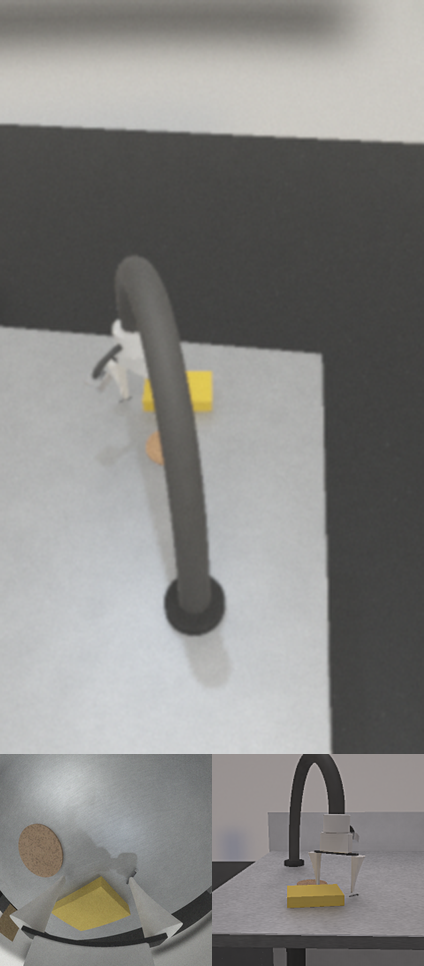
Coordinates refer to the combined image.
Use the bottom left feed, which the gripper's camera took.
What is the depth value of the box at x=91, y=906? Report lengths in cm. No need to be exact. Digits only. 16
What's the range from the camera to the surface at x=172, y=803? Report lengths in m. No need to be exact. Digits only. 0.11
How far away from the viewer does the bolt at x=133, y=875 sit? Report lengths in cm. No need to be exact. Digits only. 16
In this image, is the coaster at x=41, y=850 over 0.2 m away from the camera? no
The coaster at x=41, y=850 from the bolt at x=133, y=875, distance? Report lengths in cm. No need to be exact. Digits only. 16
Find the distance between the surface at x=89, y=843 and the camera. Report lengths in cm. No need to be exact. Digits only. 14
